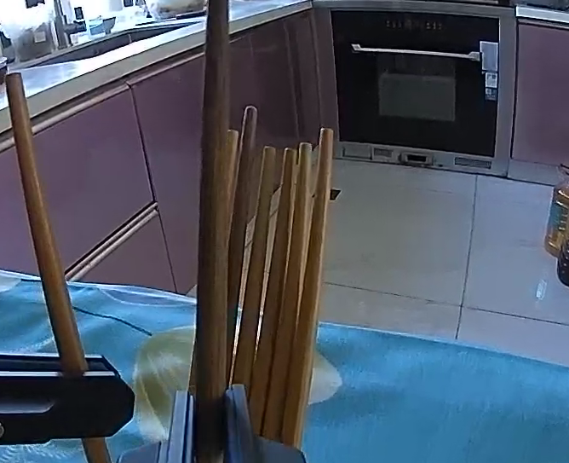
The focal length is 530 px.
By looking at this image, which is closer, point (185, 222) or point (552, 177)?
point (185, 222)

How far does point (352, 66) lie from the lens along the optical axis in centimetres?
231.7

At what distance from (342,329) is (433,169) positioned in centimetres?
220.4

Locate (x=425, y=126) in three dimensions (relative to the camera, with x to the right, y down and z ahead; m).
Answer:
(0.658, -0.486, 2.335)

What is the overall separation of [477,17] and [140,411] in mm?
2180

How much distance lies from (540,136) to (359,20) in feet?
3.104

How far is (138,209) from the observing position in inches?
48.21

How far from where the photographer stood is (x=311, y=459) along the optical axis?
27.2cm

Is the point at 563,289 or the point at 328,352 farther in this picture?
the point at 563,289

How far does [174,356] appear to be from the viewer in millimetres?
336

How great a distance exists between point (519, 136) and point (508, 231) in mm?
536

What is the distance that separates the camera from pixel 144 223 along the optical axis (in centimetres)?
123.7

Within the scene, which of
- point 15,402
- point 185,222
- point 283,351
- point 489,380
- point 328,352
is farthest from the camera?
point 185,222

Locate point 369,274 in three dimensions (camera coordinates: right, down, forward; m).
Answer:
(0.282, 0.140, 1.720)

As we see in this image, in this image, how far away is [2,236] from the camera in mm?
828

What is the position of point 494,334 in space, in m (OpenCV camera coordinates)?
(0.620, 0.284, 1.424)

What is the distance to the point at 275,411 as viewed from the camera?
16.4 centimetres

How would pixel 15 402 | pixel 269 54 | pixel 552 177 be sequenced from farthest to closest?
pixel 552 177 > pixel 269 54 > pixel 15 402

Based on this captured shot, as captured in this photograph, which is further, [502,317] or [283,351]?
[502,317]

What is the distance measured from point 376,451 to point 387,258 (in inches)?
61.41

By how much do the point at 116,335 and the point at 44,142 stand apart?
26.95 inches

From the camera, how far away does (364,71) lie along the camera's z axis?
231.1 centimetres

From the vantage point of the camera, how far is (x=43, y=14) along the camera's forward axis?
4.615 ft
